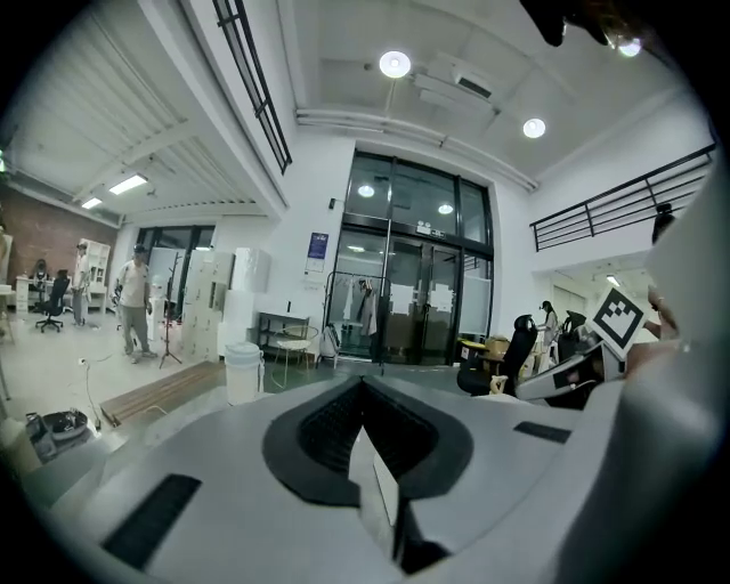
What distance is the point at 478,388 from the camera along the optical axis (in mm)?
1204

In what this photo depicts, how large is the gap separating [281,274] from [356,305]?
1.314 meters

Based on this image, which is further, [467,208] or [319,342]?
[467,208]

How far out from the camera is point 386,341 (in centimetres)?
294.2

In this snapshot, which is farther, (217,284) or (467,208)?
(467,208)

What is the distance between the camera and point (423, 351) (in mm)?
3018

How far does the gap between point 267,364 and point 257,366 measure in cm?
217.3

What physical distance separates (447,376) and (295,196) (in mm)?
3976

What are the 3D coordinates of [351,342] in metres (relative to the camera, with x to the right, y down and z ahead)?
(-0.155, 0.840, 2.928)

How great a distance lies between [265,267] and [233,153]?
5.296ft

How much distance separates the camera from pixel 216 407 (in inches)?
12.61

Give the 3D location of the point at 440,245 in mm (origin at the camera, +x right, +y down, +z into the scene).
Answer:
(1586, -969, 3168)

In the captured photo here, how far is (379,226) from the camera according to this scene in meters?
2.988

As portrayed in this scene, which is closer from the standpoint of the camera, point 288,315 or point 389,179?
point 288,315

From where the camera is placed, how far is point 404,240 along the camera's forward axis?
3.081 metres

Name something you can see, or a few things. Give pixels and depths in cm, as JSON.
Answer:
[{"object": "jug", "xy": [244, 374], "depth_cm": 34.2}]

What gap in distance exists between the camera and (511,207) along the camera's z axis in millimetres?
3113

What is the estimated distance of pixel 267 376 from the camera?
1.807 metres
